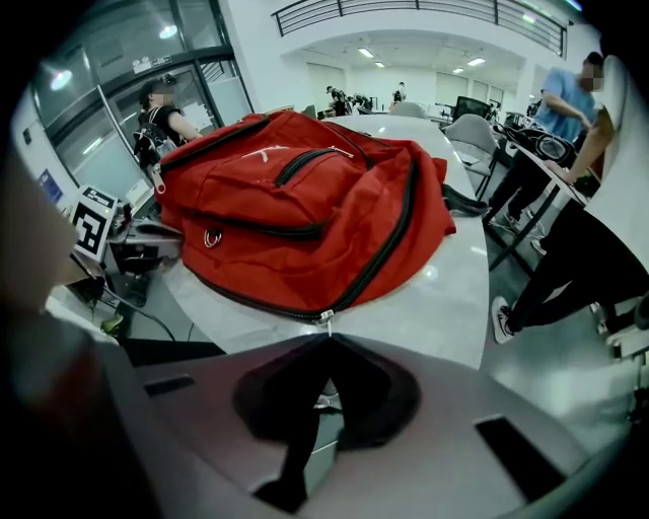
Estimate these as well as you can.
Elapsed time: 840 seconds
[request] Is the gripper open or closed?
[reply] It looks mostly closed
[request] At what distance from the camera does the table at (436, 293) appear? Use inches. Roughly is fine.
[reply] 5 inches.
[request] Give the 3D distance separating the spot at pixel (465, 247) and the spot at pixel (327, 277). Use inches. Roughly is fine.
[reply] 6 inches.
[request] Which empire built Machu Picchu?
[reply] The Inca Empire
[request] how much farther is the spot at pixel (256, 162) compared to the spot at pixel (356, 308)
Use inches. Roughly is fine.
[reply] 1 inch.
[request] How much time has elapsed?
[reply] 840 seconds
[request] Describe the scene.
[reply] A red bag with black zippers lies on a glossy white table in front of the gripper. Around it is a bright indoor space with white walls, chairs and several people. A black-and-white marker panel is on the left, and a railing runs along an upper level.
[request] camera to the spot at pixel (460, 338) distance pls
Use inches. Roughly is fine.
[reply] 4 inches.
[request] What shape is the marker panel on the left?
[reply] Square
